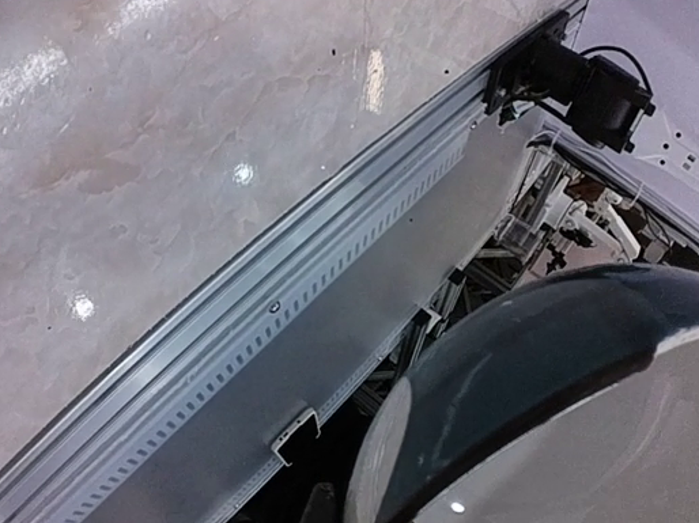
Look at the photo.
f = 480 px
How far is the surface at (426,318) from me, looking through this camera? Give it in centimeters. It's about 84 cm away.
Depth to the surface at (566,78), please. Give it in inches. 18 in.
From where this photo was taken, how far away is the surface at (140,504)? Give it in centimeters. It's 39 cm away.
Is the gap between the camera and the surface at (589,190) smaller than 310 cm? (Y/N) Y
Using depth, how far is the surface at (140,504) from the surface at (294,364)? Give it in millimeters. About 215 mm apart.
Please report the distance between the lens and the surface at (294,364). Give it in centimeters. It's roughly 49 cm from the lens.
